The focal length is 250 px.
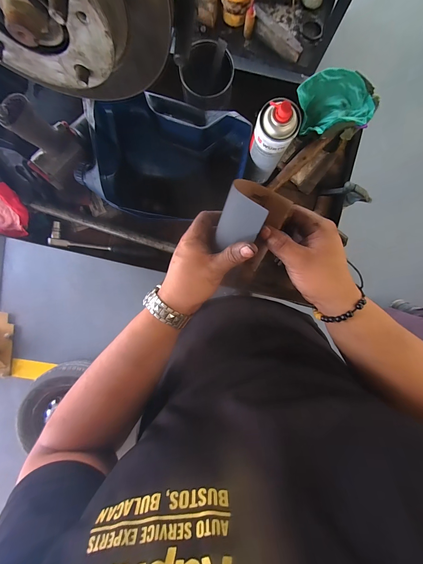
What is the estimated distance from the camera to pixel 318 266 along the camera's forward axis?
10.17 inches

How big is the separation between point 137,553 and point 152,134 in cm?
62.2

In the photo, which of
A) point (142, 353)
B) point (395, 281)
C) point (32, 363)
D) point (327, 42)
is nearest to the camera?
point (142, 353)

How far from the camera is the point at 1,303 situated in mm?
1397

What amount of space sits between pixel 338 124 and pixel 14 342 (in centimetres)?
176.9

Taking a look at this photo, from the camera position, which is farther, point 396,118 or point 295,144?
point 396,118

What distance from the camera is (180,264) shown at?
0.922ft

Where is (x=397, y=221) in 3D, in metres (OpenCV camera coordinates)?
(1.247, -0.402, 1.649)

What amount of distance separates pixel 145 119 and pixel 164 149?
6.6 cm

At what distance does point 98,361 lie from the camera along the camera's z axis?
302 mm

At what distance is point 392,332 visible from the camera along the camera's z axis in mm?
280

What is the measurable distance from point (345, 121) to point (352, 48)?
1.424 metres

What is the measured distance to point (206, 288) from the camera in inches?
11.12

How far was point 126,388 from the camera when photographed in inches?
11.59

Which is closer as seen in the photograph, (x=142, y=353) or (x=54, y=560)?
(x=54, y=560)

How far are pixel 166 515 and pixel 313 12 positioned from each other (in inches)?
75.03

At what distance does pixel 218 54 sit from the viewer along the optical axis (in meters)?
0.463

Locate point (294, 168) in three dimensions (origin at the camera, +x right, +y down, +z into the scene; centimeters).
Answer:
(17.8, -24.5, 53.1)

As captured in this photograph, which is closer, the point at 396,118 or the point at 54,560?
the point at 54,560

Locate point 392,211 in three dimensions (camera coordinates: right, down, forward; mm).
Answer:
(1230, -475, 1673)

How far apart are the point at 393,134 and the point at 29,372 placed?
2645 mm

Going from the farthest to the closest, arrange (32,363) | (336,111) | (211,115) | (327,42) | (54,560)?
(32,363), (327,42), (336,111), (211,115), (54,560)

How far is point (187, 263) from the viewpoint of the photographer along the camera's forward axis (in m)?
0.277
